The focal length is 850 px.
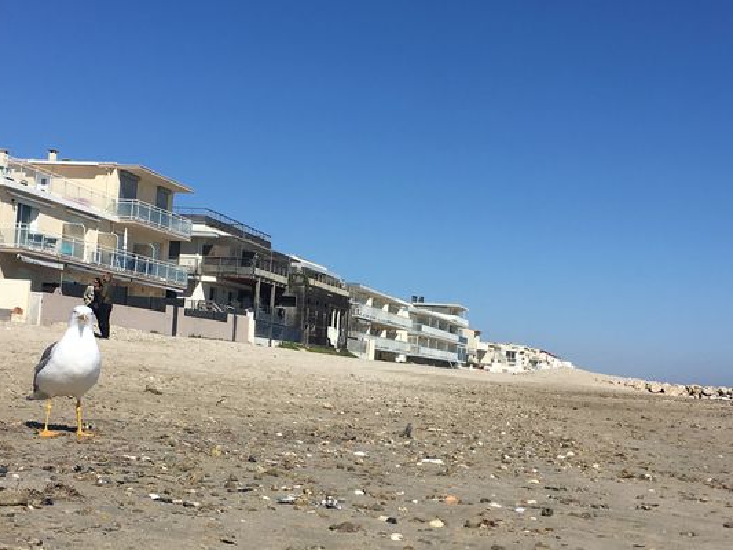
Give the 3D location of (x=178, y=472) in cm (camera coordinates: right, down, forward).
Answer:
(-161, 168, 726)

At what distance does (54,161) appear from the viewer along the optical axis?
184 feet

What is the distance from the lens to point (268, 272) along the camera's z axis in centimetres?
7126

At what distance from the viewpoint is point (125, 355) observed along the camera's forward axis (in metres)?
18.1

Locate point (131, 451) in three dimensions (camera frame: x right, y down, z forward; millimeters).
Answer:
(-2253, 1694, 8146)

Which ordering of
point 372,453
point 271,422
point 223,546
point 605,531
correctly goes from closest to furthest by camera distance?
point 223,546
point 605,531
point 372,453
point 271,422

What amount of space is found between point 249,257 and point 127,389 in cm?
5839

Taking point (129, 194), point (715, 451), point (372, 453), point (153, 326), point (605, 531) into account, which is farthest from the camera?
point (129, 194)

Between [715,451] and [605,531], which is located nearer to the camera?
[605,531]

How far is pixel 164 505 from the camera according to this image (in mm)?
5971

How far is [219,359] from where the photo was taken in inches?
826

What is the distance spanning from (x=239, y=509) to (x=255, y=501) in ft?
1.11

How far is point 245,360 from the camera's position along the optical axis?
22.5 meters

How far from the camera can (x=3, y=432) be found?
8.55 meters

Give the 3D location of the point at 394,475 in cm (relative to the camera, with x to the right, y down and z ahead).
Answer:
(27, 197, 840)

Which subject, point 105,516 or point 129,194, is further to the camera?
point 129,194

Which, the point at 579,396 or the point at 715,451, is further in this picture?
the point at 579,396

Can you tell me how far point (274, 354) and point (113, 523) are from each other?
23862 millimetres

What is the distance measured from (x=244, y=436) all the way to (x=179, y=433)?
0.81 meters

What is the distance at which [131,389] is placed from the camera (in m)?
13.2

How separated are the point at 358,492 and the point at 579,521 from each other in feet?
5.96

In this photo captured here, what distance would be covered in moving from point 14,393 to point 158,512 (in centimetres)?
645

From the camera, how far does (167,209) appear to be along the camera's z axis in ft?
203
